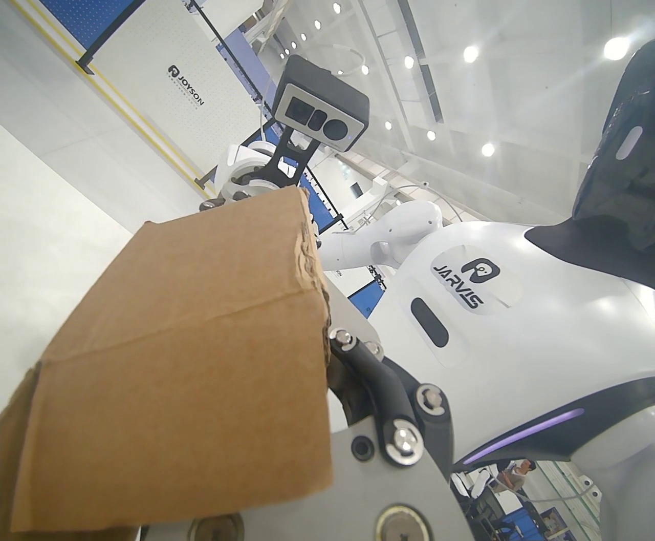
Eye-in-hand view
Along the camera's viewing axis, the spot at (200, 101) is 229.5 centimeters out.
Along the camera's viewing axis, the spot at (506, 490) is 298.8 centimeters out.
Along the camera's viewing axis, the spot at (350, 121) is 16.7 centimeters out.
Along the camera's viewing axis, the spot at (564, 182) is 360.7 centimeters out.
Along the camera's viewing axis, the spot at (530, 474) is 338.4 centimeters out.
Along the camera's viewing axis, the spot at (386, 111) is 571.2 centimeters out.
